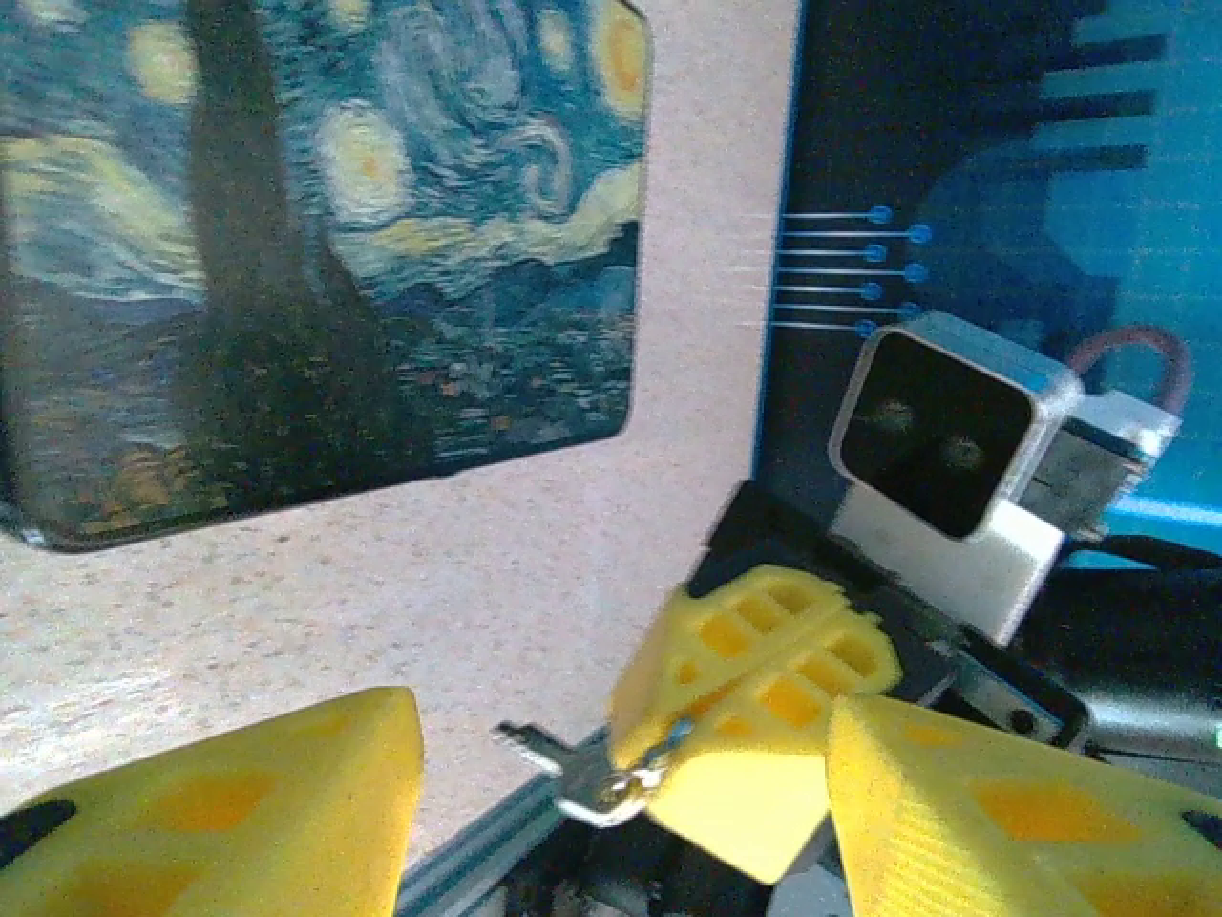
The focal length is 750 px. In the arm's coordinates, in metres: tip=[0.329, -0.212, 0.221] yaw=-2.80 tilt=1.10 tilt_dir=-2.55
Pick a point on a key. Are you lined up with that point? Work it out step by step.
Key: at (575, 776)
Spot straight below the gripper: (92, 557)
Error right in the picture ≈ 0.033 m
Error up in the picture ≈ -0.039 m
Picture right, in the arm's axes = (cos(yaw), sin(yaw)) = (cos(-2.80), sin(-2.80)) = (-0.942, -0.335)
Picture up, in the arm's axes = (-sin(yaw), cos(yaw)) = (0.335, -0.942)
Move = error right * picture right + error up * picture up = 0.033 * (-0.942, -0.335) + (-0.039) * (0.335, -0.942) = (-0.044, 0.026) m
Goal = tip + move = (0.329, -0.212) + (-0.044, 0.026) = (0.285, -0.186) m
Length of the move = sqrt((-0.044)^2 + 0.026^2) = 0.051 m
Lined up (within 0.02 m)? 0.051 >= 0.02, so no
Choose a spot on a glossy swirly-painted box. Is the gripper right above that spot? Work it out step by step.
Glossy swirly-painted box: at (314, 247)
Spot straight below the gripper: (92, 557)
Error right in the picture ≈ 0.062 m
Error up in the picture ≈ 0.062 m
Picture right, in the arm's axes = (cos(yaw), sin(yaw)) = (cos(-2.80), sin(-2.80)) = (-0.942, -0.335)
Picture up, in the arm's axes = (-sin(yaw), cos(yaw)) = (0.335, -0.942)
Move = error right * picture right + error up * picture up = 0.062 * (-0.942, -0.335) + 0.062 * (0.335, -0.942) = (-0.038, -0.079) m
Goal = tip + move = (0.329, -0.212) + (-0.038, -0.079) = (0.291, -0.291) m
Length of the move = sqrt((-0.038)^2 + (-0.079)^2) = 0.088 m
Lined up (within 0.02 m)? 0.088 >= 0.02, so no
